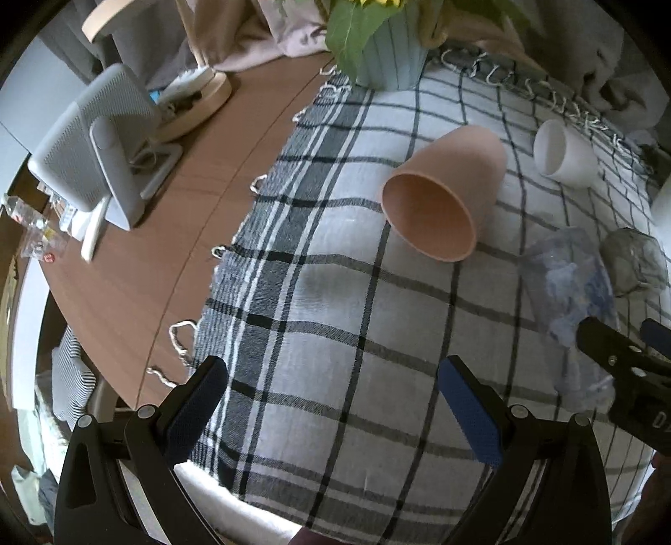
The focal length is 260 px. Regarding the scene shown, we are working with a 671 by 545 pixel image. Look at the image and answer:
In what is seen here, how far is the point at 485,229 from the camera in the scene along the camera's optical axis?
18.4 cm

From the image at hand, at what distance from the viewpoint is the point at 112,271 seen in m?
0.24

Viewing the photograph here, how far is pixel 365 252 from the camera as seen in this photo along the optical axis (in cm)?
19.1

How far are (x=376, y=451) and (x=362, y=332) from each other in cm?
8.5

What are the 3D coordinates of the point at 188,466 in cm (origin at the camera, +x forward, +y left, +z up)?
(16.0, 12.9, -16.2)

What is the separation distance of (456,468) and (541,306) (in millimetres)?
139

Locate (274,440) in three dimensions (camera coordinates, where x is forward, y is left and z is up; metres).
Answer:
(0.158, 0.042, -0.112)

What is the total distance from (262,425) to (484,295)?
0.19 metres

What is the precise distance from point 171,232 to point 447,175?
0.867 feet

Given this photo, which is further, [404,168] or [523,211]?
[523,211]

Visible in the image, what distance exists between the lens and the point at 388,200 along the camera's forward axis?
0.565 feet

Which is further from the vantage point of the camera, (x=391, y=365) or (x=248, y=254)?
(x=248, y=254)

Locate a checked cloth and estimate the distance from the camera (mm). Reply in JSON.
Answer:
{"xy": [336, 319], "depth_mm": 179}

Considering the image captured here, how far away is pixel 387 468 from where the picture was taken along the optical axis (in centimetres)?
14.2

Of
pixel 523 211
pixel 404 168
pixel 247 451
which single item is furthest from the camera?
pixel 523 211

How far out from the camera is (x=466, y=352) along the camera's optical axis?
0.520 ft

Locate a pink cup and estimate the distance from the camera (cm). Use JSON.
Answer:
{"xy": [444, 197], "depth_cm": 18.2}

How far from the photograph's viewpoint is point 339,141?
232mm

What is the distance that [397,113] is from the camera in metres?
0.24
